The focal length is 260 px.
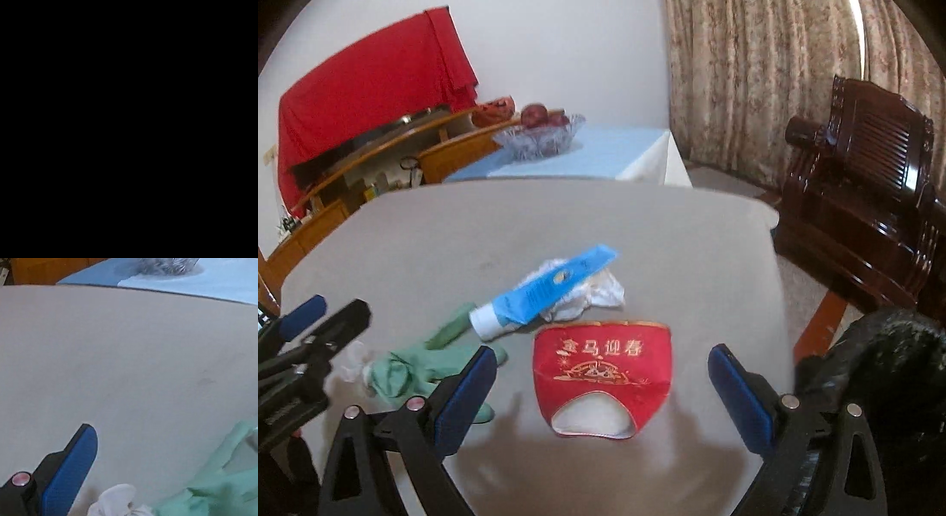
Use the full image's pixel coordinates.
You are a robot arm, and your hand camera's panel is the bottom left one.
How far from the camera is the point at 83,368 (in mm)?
334

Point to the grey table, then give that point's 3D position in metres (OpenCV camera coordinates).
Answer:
(63, 358), at (-0.095, -0.038, 0.359)

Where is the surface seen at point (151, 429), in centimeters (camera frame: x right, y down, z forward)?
(2.1, 4.1, 24.4)

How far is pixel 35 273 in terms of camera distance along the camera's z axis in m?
1.12

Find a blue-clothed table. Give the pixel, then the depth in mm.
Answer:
[221,275], 639 mm

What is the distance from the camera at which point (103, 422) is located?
259mm

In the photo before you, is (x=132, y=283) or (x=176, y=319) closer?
(x=176, y=319)

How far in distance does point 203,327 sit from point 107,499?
1.058ft

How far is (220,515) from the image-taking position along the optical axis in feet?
0.52

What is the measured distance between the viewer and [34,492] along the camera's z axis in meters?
0.08

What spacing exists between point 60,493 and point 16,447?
0.18 m

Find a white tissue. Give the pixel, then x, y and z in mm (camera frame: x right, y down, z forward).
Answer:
(119, 514), at (-10, 80, 147)

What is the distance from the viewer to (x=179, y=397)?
0.28m

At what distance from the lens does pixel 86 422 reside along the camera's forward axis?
261mm

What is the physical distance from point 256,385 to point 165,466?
0.15 meters

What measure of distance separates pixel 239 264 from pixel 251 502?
80.5cm

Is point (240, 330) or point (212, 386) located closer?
point (212, 386)

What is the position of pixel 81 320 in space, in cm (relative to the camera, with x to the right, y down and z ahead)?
(-9.0, -11.7, 45.3)

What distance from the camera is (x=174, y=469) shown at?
20.6 centimetres

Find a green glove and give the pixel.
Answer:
[229, 508]

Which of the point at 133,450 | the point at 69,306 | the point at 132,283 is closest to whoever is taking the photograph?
the point at 133,450
